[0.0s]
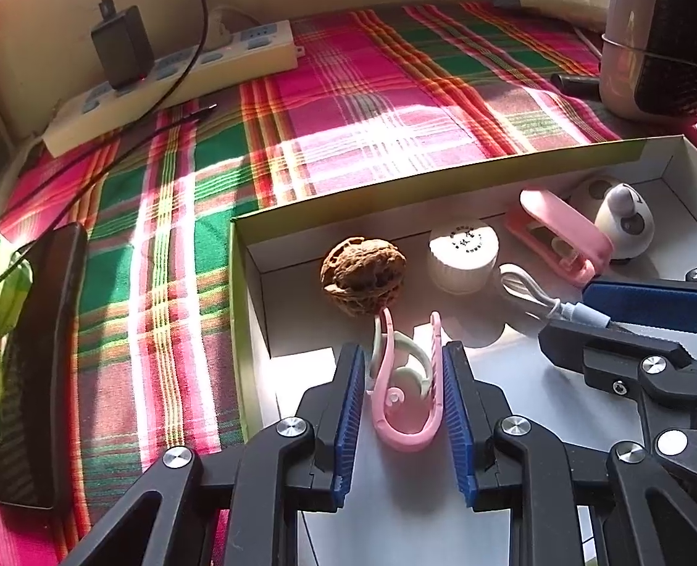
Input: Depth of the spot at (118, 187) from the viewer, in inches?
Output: 8.6
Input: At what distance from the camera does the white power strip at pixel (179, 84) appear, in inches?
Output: 10.3
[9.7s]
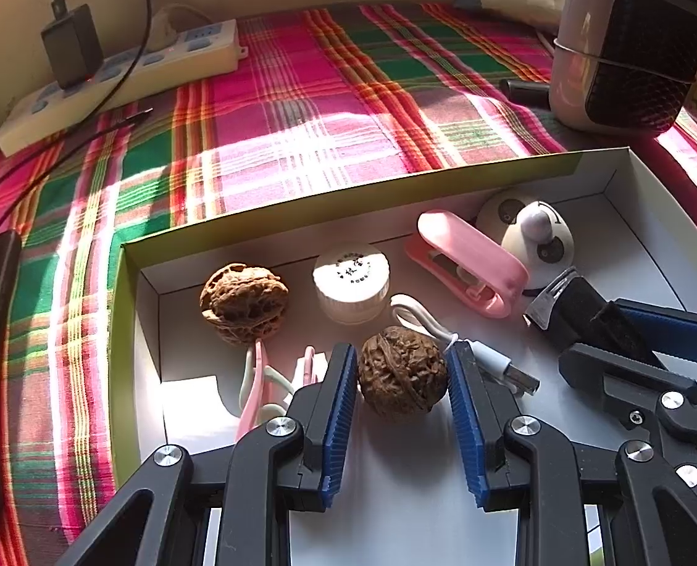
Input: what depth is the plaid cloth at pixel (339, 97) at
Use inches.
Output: 9.2
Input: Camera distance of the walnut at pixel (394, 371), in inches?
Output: 4.3
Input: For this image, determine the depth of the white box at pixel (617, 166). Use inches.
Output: 6.2
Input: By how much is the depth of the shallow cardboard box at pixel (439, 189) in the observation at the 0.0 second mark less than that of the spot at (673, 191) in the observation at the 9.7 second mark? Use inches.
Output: 1.6
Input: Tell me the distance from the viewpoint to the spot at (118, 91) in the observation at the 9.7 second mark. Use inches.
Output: 9.5
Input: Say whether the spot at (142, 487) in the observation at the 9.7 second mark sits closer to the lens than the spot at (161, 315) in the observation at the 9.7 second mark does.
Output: Yep
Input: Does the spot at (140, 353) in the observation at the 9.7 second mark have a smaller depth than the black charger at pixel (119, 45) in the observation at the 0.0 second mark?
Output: Yep
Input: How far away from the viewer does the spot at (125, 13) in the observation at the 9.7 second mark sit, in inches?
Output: 11.0
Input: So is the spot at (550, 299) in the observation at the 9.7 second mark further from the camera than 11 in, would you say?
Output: Nope
